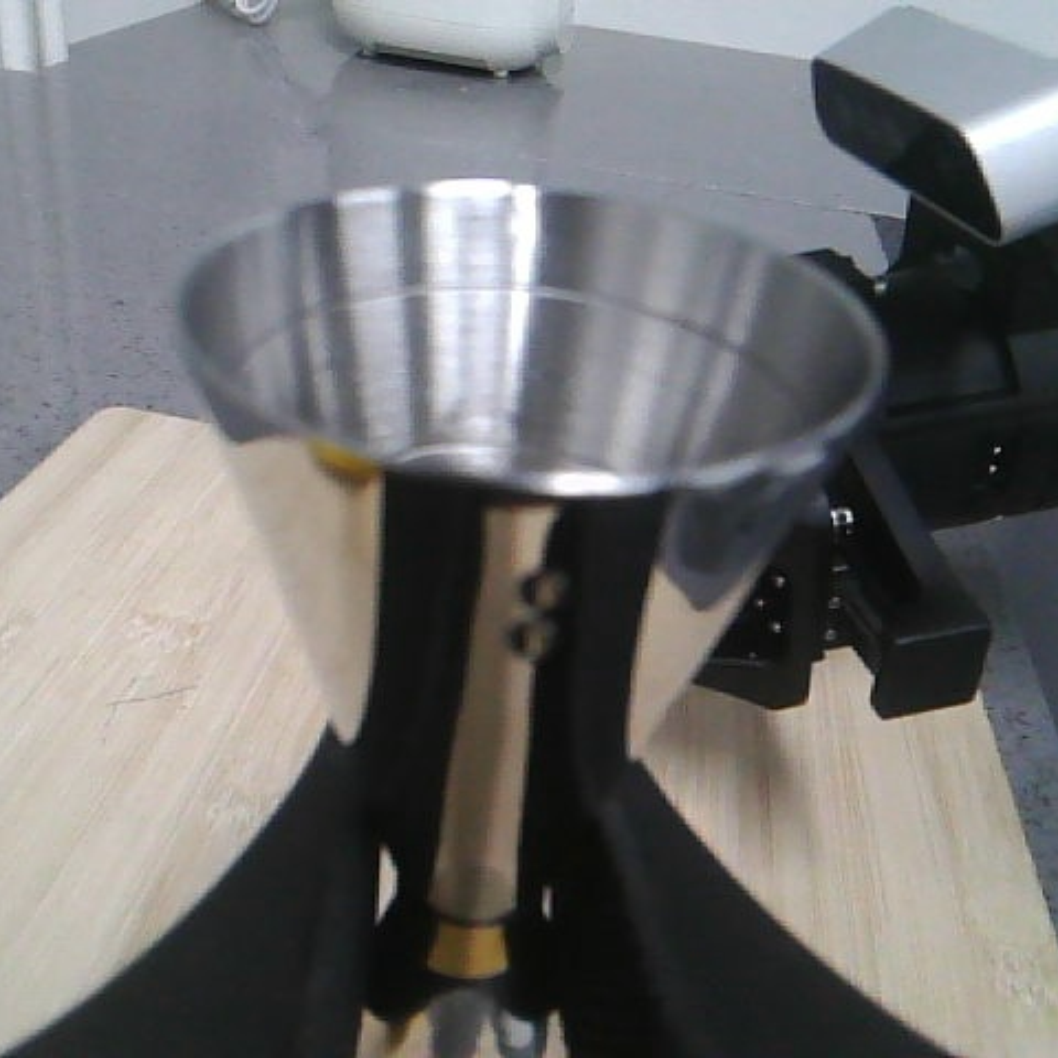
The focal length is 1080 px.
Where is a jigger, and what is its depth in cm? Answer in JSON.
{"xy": [532, 419], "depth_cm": 12.5}
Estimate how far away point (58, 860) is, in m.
0.217
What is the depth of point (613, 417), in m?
0.123
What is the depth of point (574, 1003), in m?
0.067
